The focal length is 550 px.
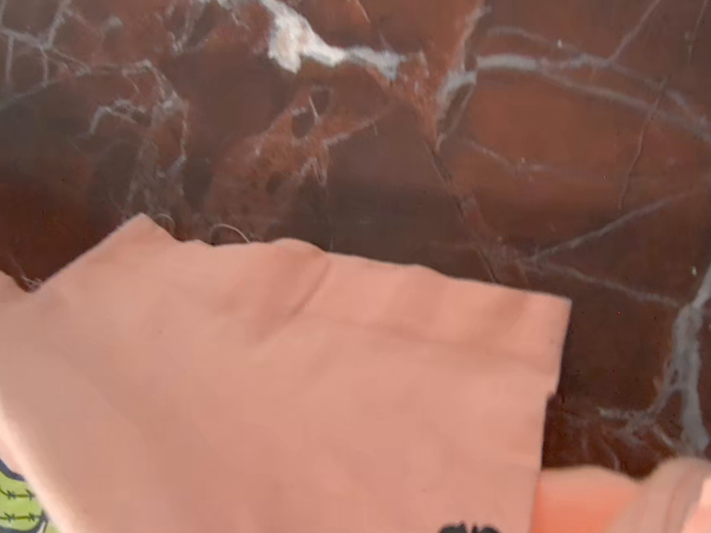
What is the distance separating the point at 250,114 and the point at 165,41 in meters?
0.063

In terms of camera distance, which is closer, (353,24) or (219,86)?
(353,24)

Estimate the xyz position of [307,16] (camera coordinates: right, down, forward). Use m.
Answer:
(-0.018, -0.096, 0.233)

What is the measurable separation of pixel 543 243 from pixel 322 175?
92mm

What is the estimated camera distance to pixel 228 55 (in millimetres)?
254

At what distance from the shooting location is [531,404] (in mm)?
167

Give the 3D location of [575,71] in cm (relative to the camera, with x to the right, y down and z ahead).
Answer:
(7.4, -6.1, 17.4)

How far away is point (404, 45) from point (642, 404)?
5.73 inches

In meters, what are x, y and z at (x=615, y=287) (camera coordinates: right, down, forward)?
(0.083, 0.006, 0.165)

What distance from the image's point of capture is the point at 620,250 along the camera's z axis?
0.539 feet

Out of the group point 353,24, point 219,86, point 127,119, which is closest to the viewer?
point 353,24

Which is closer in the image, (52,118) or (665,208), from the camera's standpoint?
(665,208)

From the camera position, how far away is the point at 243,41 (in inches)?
9.83

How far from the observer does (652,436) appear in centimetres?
15.8

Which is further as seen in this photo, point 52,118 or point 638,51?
point 52,118

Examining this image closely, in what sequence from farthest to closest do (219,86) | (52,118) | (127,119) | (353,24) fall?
(52,118) → (127,119) → (219,86) → (353,24)

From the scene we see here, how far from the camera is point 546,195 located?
0.178 m

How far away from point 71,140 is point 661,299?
279 millimetres

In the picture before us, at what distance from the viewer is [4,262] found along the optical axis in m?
0.324

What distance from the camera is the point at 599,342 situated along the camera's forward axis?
16.7 cm

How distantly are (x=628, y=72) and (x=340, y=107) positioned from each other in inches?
4.29

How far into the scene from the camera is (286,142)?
23.5 centimetres

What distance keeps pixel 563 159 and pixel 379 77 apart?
0.258 ft
